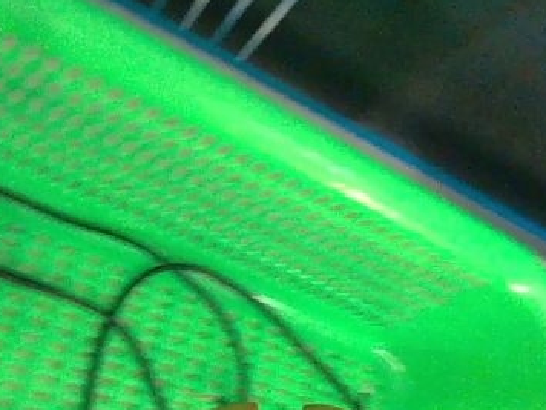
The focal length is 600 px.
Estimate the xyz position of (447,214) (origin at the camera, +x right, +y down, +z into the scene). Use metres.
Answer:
(0.070, 0.004, 0.241)

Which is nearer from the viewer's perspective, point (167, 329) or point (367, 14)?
point (167, 329)

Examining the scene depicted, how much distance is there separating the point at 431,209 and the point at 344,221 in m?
0.035

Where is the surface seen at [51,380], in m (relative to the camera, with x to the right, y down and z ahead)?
(-0.089, 0.070, 0.236)

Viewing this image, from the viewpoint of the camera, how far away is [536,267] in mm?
259

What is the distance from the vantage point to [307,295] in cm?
29.5

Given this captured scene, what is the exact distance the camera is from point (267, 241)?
264 mm

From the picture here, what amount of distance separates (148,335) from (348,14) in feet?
0.612

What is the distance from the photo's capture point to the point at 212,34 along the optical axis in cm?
33.7

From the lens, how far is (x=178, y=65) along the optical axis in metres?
0.199

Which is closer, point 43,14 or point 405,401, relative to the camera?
point 43,14

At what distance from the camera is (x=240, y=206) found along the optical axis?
0.808 ft

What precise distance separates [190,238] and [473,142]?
0.663 feet

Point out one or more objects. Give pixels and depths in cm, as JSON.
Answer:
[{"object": "green basket", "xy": [164, 158], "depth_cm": 22.8}]

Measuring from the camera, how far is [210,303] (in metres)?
0.277

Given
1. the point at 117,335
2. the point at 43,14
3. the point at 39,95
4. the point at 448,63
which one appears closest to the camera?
the point at 43,14

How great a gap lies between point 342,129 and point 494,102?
0.091 m

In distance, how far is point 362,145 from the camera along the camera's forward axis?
38.0 cm
